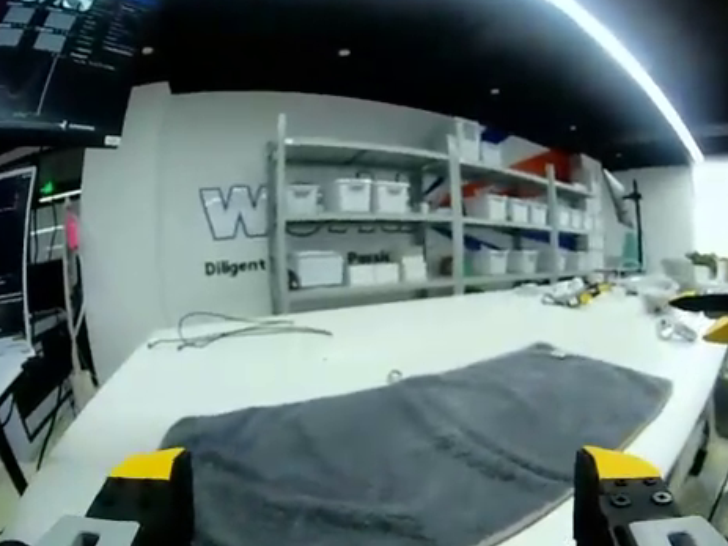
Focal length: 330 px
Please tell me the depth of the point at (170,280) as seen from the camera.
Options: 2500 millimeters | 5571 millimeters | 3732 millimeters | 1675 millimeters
2500 millimeters
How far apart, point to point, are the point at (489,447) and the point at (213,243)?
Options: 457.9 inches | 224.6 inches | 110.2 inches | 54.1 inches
110.2 inches
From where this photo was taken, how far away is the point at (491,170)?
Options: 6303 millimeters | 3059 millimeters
3059 millimeters
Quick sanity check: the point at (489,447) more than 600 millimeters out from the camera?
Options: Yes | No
No
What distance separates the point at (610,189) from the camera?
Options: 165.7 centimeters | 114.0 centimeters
165.7 centimeters
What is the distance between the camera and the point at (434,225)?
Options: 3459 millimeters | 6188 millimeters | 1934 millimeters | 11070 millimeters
3459 millimeters
